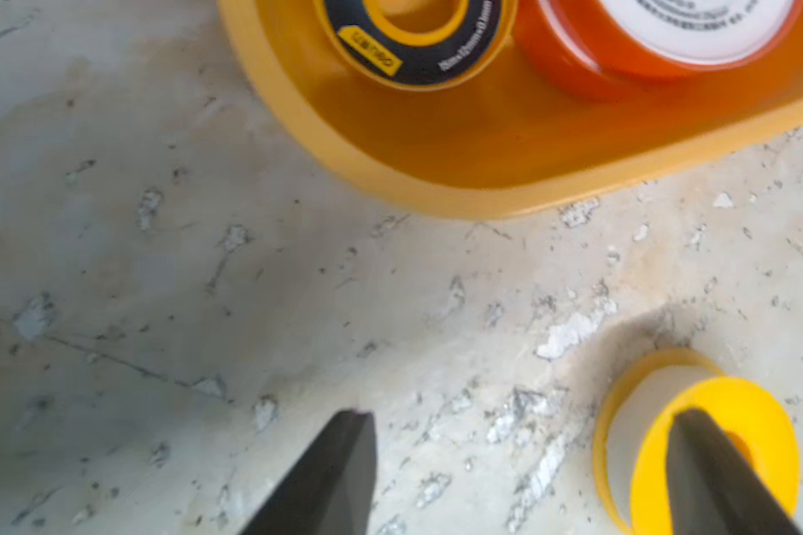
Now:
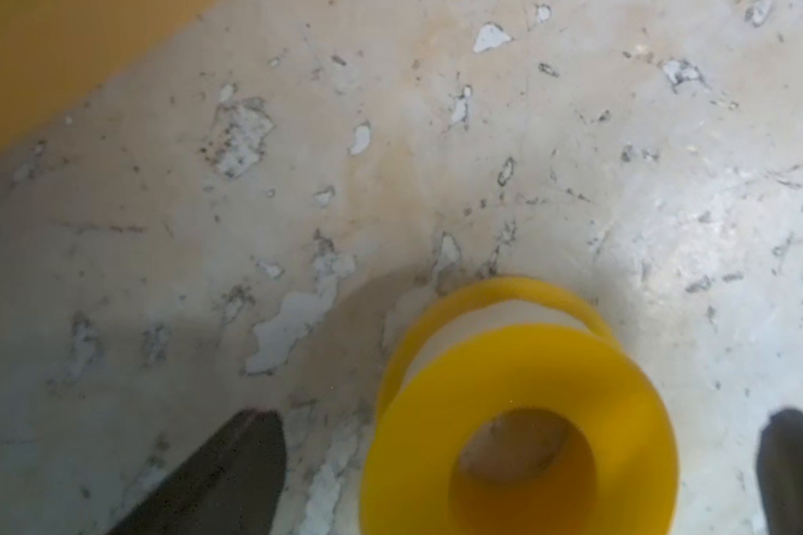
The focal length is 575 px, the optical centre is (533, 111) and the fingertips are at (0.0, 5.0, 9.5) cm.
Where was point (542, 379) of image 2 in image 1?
[750, 417]
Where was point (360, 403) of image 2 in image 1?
[592, 401]
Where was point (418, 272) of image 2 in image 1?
[647, 328]
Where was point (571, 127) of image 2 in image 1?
[750, 272]
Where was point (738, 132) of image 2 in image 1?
out of view
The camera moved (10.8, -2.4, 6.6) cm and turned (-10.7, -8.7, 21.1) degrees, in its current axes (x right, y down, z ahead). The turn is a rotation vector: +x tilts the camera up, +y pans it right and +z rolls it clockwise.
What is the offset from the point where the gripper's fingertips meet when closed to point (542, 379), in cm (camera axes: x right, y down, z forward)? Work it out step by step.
Match in image 1: (750, 417)
Lens distortion: small
Without the rotation = (750, 417) rotated by (10.7, 8.7, -21.1) degrees = (917, 199)
Disparity in x = 917 - 542 = 375 px
Pixels from centre = 917 - 533 = 384 px
Depth = (focal length * move right - pixels from centre * move ahead) / disparity = (575 * 10.8 - 384 * 6.6) / 375 = (6210 - 2534.4) / 375 = 3675.6 / 375 = 9.8 cm
Right of the camera: about 0.2 cm
Down from the camera: about 4.3 cm
Offset = (right, down, depth) - fingertips = (0.2, 4.3, 9.8) - (0.0, 5.0, 9.5) = (0.2, -0.7, 0.3) cm
Is that point where the fingertips would close? maybe
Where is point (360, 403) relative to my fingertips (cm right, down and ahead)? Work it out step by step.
Match in image 1: (592, 401)
Lens distortion: small
Without the rotation = (592, 401) rotated by (10.7, 8.7, -21.1) degrees = (753, 233)
Disparity in x = 753 - 360 = 393 px
Pixels from centre = 753 - 533 = 220 px
Depth = (focal length * move right - pixels from centre * move ahead) / disparity = (575 * 10.8 - 220 * 6.6) / 393 = (6210 - 1452) / 393 = 4758 / 393 = 12.1 cm
Right of the camera: about -3.6 cm
Down from the camera: about 5.8 cm
Offset = (right, down, depth) - fingertips = (-3.6, 5.8, 12.1) - (0.0, 5.0, 9.5) = (-3.6, 0.8, 2.6) cm
Is that point where the fingertips would close? no
